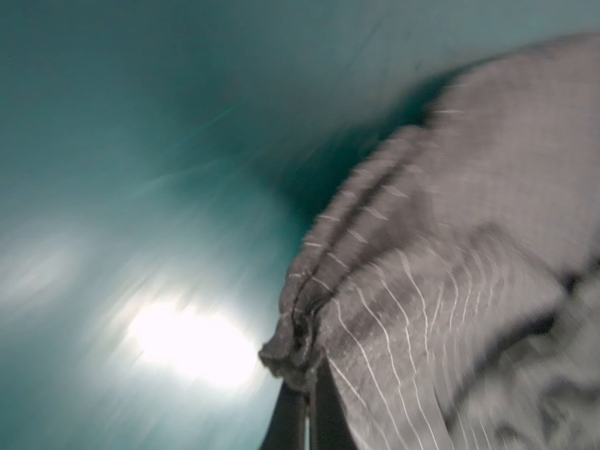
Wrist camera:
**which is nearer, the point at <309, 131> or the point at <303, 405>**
The point at <303, 405>.

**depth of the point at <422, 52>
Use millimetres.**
123 mm.

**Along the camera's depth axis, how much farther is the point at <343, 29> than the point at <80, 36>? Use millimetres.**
23 mm.

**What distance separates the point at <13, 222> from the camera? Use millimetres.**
98 mm.

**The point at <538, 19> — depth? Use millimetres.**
136 mm.

